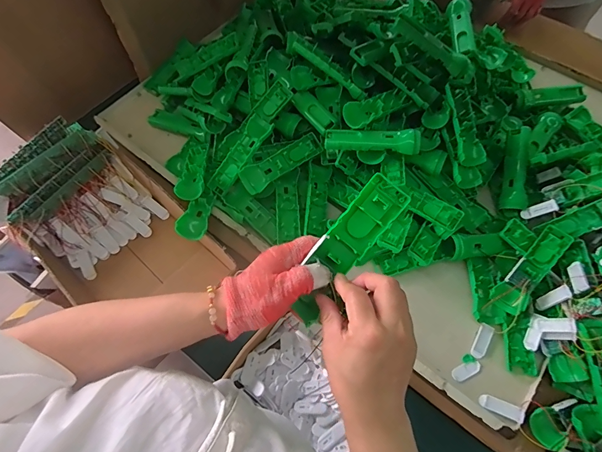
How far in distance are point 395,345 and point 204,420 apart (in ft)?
0.499

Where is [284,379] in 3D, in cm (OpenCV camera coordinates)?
(-2.4, 23.1, 52.0)

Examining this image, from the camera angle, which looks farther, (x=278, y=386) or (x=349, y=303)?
(x=278, y=386)

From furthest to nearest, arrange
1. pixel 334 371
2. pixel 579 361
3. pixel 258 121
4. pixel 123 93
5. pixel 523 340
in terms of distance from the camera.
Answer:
pixel 123 93
pixel 258 121
pixel 523 340
pixel 579 361
pixel 334 371

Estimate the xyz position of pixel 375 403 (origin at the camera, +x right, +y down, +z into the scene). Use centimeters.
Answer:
(5.5, 13.1, 25.6)

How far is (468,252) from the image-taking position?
581 mm

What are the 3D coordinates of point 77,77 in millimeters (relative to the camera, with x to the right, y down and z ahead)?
(-562, -373, 871)

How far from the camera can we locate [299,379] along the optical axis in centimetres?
52.5

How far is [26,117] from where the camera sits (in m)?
0.865

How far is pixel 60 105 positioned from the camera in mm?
898

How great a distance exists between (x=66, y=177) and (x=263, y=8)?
557 mm

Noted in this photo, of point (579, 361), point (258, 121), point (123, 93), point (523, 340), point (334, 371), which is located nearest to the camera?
point (334, 371)

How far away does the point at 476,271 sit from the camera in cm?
58.0

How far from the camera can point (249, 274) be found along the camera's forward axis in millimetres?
321

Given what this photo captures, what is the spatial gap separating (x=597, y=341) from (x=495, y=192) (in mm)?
290

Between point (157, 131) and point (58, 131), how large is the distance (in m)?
0.175

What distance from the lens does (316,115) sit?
64.2cm

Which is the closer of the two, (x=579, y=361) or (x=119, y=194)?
(x=579, y=361)

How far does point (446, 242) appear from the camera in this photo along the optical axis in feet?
1.983

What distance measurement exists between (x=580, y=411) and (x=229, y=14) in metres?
0.999

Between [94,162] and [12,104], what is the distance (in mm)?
422

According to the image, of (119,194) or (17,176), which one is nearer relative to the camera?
(17,176)

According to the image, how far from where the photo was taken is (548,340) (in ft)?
1.666
